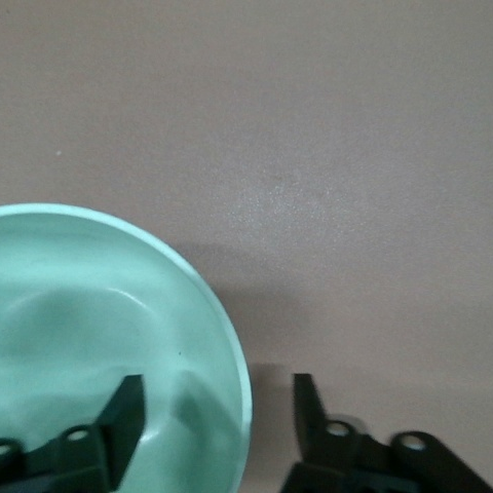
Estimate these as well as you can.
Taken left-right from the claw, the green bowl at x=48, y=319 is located 0.070 m left.
